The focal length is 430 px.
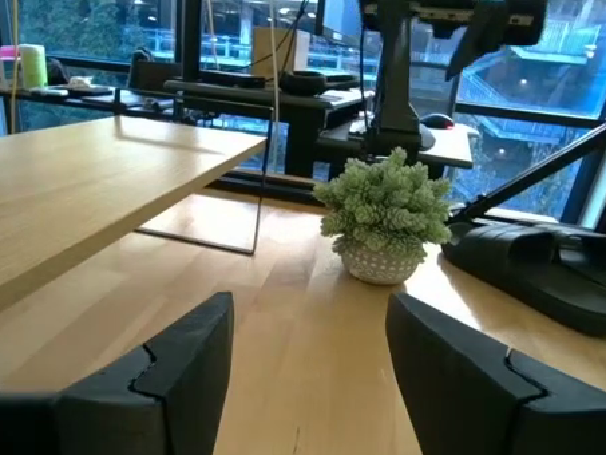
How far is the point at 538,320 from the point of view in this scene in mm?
493

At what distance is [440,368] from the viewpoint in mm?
79

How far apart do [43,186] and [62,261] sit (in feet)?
0.334

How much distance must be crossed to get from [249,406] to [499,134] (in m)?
3.058

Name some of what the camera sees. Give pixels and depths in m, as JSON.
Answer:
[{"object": "plant", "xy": [385, 226], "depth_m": 0.465}]

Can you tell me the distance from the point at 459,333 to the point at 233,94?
1.183 meters

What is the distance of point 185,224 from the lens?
602 millimetres

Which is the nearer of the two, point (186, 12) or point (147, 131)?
point (147, 131)

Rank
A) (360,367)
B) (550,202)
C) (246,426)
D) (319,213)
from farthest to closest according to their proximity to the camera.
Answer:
(550,202), (319,213), (360,367), (246,426)

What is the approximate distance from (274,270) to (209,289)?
0.289 feet

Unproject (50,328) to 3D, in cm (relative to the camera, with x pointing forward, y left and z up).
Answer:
(35.4, 21.7, -8.7)

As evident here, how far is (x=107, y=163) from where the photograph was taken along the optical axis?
0.328 m

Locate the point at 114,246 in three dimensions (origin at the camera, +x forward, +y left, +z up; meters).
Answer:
(0.512, 0.230, -0.024)

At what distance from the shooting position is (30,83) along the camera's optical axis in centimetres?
267.6

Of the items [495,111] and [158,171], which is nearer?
[158,171]

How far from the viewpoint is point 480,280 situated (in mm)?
571

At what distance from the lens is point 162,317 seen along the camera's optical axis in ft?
1.278

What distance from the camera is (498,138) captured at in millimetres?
2962
